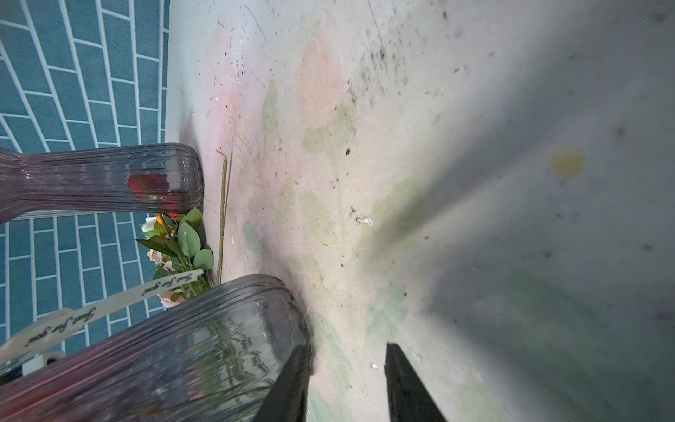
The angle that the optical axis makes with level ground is 41°.
